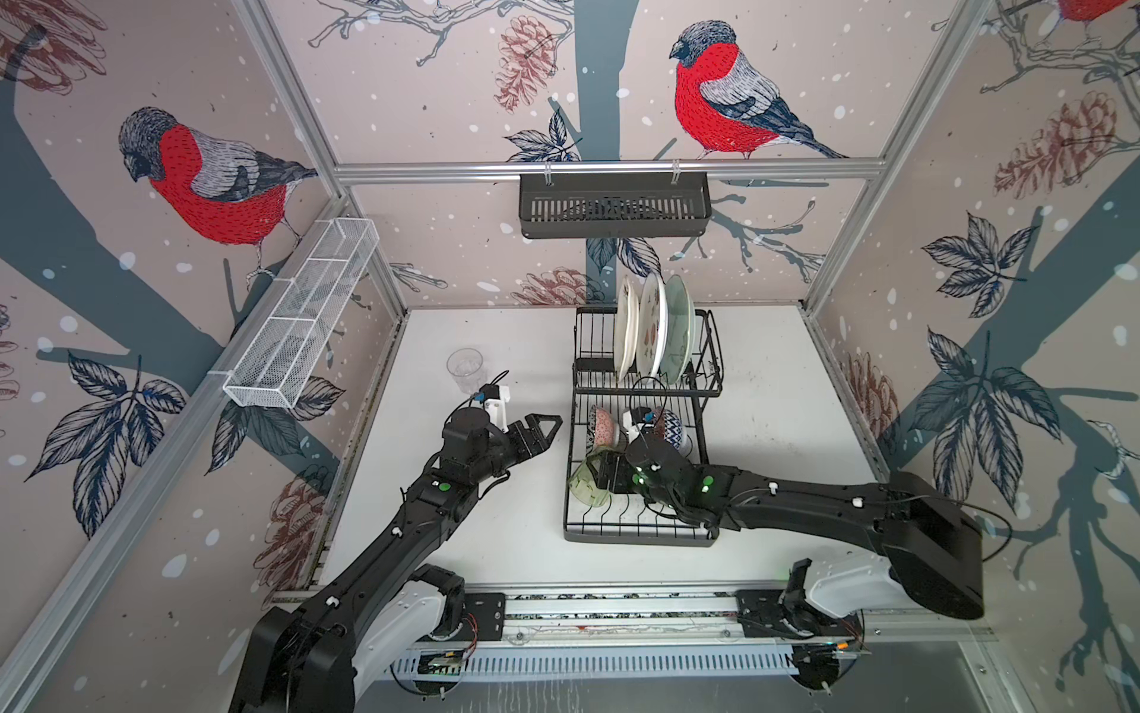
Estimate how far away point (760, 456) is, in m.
0.95
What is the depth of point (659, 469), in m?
0.61
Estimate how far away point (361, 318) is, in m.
1.12
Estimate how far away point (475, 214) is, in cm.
106.5
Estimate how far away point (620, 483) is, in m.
0.72
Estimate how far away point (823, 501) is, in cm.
49.9
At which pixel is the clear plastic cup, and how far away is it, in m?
(468, 366), 1.067 m
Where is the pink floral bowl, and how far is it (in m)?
(605, 423), 0.867 m
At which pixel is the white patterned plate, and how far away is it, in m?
(654, 350), 0.690 m
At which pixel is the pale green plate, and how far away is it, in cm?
(681, 346), 70.6 cm
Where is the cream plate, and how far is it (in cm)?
(626, 328), 69.4 cm
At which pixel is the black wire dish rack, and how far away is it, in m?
(652, 372), 0.717 m
